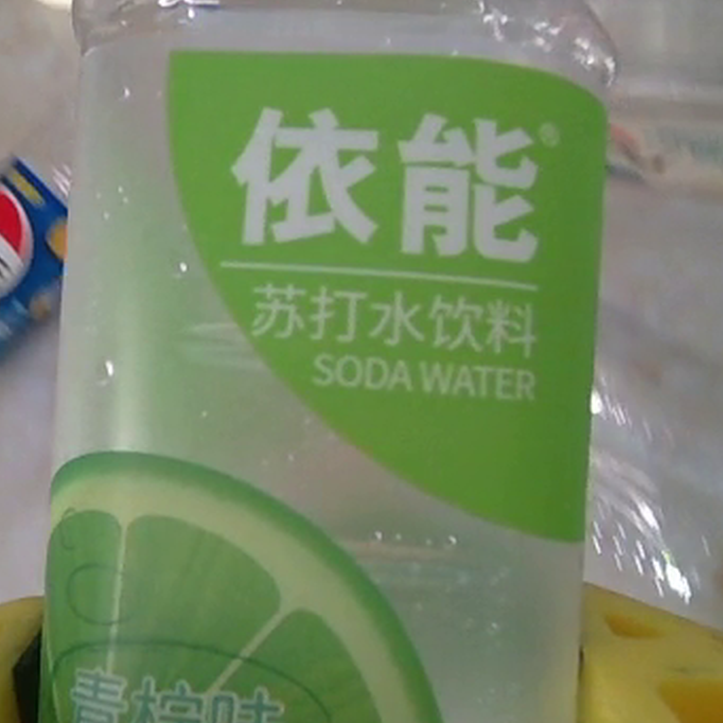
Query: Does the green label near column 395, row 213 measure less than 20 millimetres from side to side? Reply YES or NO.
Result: NO
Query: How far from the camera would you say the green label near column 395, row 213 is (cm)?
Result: 6.8
